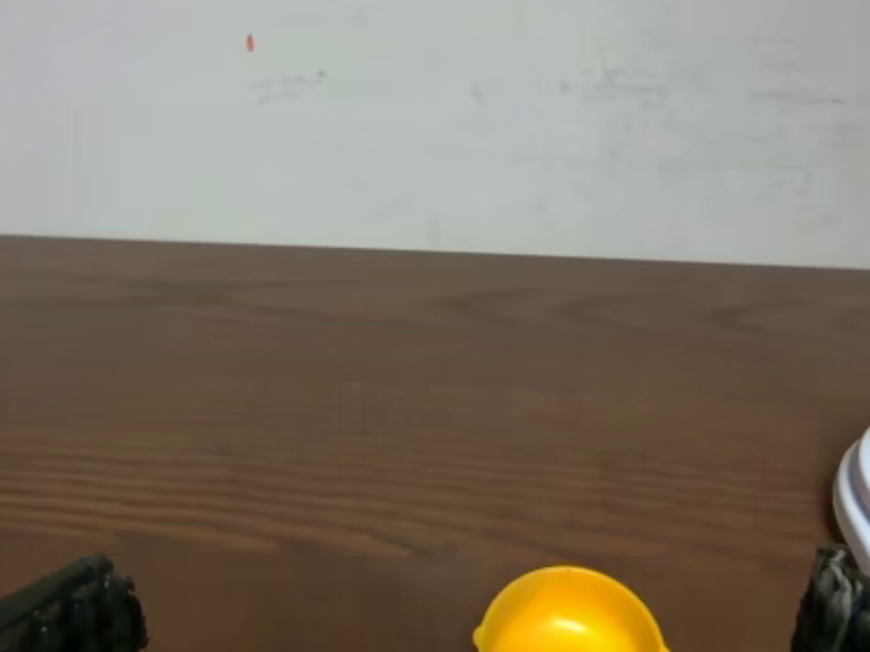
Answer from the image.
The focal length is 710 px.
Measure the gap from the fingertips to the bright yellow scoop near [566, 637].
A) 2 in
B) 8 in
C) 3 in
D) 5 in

B

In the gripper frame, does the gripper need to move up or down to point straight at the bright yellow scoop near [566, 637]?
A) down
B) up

A

